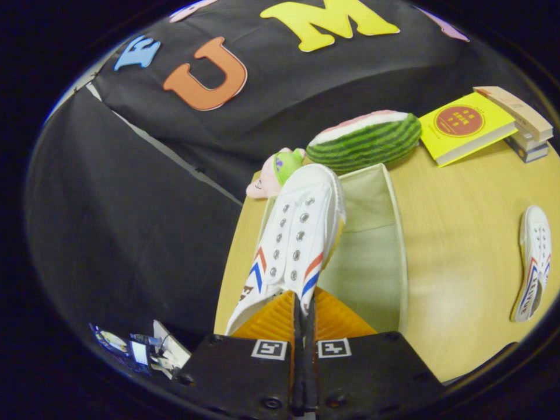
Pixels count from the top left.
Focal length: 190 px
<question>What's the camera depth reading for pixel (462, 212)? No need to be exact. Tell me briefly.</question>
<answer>Approximately 23 centimetres.</answer>
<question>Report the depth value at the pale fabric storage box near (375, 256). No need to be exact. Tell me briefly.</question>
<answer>Roughly 30 centimetres from the viewpoint.</answer>
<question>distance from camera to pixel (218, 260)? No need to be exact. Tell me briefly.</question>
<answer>Approximately 95 centimetres.</answer>
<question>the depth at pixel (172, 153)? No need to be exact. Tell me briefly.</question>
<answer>Its depth is about 87 centimetres.</answer>
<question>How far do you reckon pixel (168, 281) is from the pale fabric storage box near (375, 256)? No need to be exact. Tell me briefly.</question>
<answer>Around 89 centimetres, point to point.</answer>
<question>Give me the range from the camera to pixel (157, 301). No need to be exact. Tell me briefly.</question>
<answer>Close to 65 centimetres.</answer>
